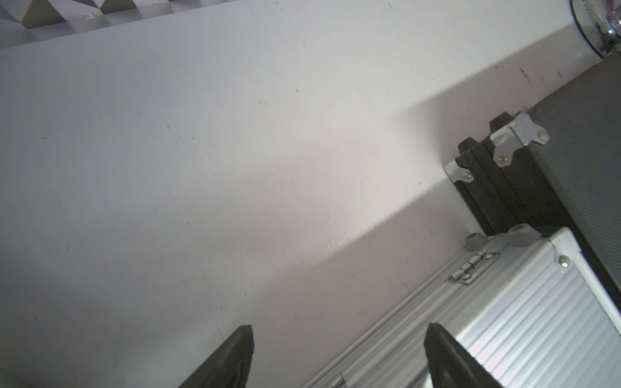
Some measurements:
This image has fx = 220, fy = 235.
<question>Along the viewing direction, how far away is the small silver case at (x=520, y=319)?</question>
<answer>11.9 centimeters</answer>
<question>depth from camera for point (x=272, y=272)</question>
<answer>14.5 centimeters</answer>
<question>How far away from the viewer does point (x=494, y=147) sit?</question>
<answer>15.2 centimeters</answer>
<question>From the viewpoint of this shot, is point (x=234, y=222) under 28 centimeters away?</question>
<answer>yes</answer>
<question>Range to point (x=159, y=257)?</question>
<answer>13.5 centimeters</answer>
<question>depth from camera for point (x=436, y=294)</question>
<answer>14.8 centimeters</answer>
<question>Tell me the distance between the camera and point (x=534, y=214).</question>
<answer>15.0 centimeters</answer>
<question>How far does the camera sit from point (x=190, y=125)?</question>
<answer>15.9 centimeters</answer>
